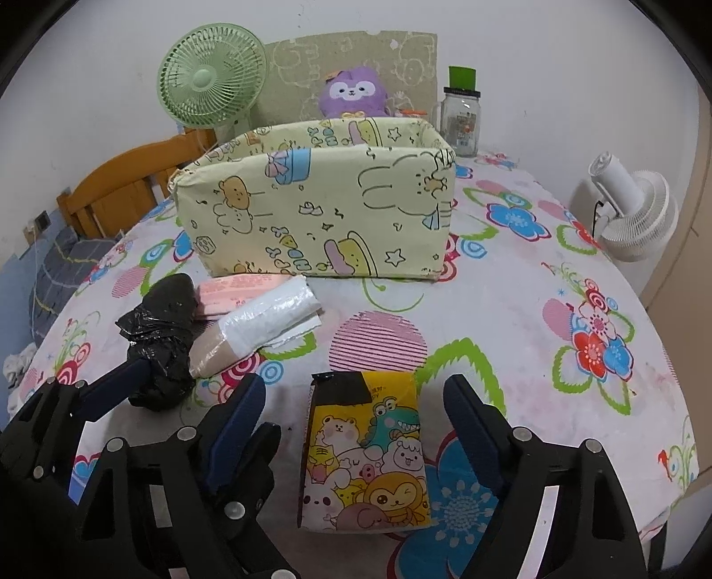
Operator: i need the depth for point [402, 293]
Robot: I'd estimate 0.191 m.
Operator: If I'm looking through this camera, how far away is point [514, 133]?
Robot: 0.490 m or so.
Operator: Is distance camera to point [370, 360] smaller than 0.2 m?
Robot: yes
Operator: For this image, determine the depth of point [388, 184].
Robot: It's 0.144 m away.
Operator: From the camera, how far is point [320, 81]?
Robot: The camera is 0.465 m from point [320, 81].
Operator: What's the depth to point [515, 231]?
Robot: Around 0.245 m.
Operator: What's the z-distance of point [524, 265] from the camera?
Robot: Its depth is about 0.207 m.
